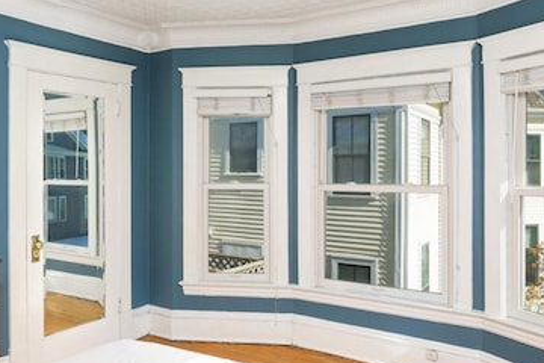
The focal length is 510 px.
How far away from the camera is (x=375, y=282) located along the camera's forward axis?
390 centimetres

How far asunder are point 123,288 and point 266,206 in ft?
4.36

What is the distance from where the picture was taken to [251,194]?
4.19 metres

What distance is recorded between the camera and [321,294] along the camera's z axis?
12.9ft

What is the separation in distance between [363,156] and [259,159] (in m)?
0.86

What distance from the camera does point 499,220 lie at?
319 centimetres

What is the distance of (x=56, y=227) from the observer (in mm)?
3565

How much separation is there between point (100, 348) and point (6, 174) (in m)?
1.69

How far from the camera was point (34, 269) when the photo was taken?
340 cm

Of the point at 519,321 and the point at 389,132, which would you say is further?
the point at 389,132

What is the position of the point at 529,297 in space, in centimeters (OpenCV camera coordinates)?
(157, 71, 316)

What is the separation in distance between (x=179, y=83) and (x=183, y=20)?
1.69 feet

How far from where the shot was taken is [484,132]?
327 centimetres

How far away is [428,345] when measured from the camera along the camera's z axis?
3.51 meters

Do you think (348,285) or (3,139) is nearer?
(3,139)

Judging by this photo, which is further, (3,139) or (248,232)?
(248,232)

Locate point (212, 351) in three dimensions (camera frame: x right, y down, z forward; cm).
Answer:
(-46, 130, 389)

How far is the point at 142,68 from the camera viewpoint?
13.9 feet

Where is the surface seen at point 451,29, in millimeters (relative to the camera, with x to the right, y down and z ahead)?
(1187, -1010, 3402)

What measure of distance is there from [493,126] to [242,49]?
1.96 m

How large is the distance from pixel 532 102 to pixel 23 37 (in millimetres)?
3268
